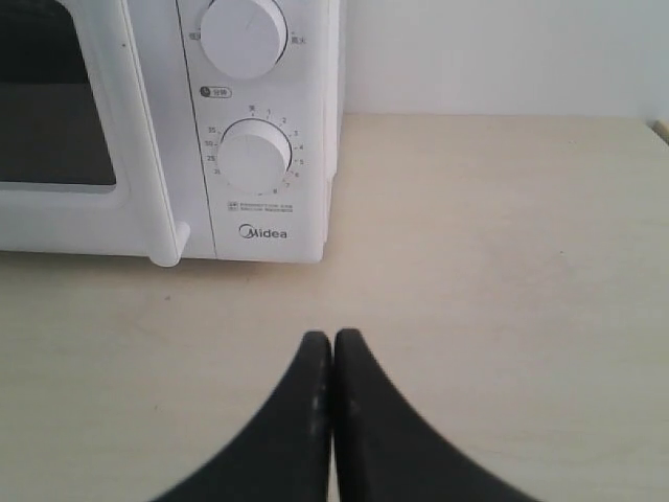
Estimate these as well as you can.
Is the camera closer to point (116,288) than to point (85,438)? True or false? False.
Is the camera closer to point (600,186) than to point (164,39)? True or false? False.
Is the camera closer to point (184,214) than to point (261,438)? True or false? False.
Work out how far point (184,214) is from point (85,438). 0.156 meters.
Say the depth of point (68,412). 0.309 meters.
